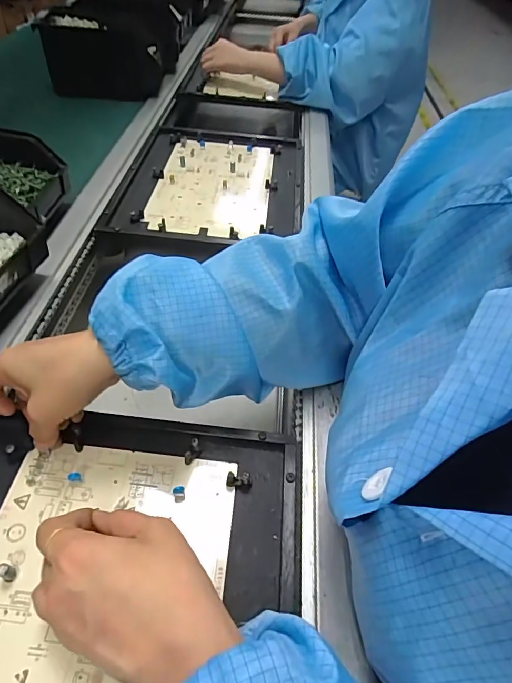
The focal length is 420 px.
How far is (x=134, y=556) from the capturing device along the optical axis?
0.711 ft

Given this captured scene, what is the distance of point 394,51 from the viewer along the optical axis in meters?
0.83

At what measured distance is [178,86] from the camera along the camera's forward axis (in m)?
0.93

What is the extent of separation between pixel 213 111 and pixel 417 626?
112.6 cm

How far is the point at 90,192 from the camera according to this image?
606 mm

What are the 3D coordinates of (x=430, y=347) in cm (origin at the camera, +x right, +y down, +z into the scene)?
(9.7, 0.4, 24.0)

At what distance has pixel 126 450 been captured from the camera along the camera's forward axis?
1.145 ft

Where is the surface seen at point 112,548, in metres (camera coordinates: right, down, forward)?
(-0.077, 0.110, 0.217)

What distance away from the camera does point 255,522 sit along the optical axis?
320 millimetres

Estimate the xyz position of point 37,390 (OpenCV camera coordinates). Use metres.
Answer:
(-0.151, 0.034, 0.282)

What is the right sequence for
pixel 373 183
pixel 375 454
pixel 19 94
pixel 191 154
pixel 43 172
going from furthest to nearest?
pixel 373 183
pixel 19 94
pixel 191 154
pixel 43 172
pixel 375 454

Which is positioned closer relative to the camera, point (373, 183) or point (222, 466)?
point (222, 466)

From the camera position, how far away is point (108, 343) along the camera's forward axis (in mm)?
279

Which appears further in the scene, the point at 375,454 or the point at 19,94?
the point at 19,94

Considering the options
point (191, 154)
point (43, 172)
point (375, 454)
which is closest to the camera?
point (375, 454)

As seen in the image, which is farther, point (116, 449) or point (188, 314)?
point (116, 449)

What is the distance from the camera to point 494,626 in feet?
0.53

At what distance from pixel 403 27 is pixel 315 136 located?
0.23 metres

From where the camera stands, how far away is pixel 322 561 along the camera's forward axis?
298 mm

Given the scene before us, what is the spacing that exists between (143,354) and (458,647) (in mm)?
229

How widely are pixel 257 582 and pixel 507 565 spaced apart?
194mm

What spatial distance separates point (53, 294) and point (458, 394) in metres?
0.43

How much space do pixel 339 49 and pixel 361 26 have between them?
8.5cm
